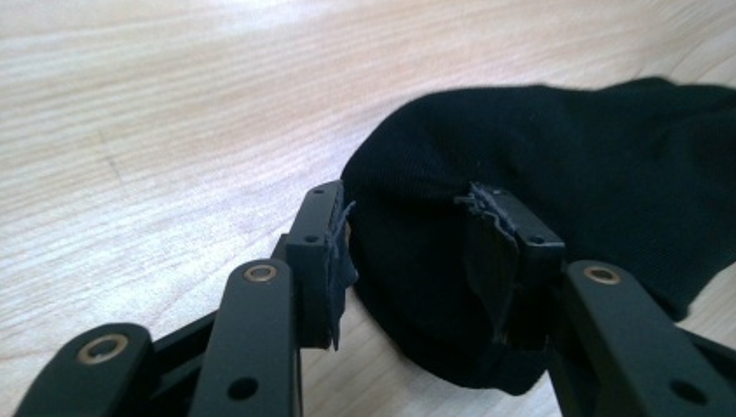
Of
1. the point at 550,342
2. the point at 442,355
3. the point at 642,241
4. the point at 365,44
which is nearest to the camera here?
the point at 550,342

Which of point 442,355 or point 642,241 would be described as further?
point 642,241

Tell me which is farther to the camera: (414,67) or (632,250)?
(414,67)

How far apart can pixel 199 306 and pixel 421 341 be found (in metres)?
0.061

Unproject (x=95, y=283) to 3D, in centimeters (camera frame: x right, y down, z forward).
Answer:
(-7.3, 2.0, 10.1)

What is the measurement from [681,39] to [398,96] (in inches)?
5.74

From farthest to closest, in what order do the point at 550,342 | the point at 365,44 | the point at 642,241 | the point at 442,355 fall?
the point at 365,44
the point at 642,241
the point at 442,355
the point at 550,342

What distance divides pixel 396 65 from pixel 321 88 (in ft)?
0.099

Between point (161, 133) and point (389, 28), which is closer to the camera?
point (161, 133)

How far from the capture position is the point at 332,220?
0.268 feet

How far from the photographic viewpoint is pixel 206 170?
116 millimetres

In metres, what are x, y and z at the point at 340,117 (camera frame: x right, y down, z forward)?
(-0.009, -0.031, 0.129)

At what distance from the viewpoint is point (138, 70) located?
0.120 metres

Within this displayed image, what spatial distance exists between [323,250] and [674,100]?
5.93 inches

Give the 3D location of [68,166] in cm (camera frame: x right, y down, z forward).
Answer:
(-8.6, -1.2, 10.8)

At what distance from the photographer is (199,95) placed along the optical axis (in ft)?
0.401

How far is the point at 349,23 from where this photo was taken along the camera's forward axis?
141mm

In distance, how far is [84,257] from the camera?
0.336ft

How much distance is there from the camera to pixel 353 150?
0.124 meters

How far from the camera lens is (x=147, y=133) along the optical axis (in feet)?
0.378

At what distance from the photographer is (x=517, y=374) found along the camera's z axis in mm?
95

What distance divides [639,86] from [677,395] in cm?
14.9

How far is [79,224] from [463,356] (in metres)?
0.109
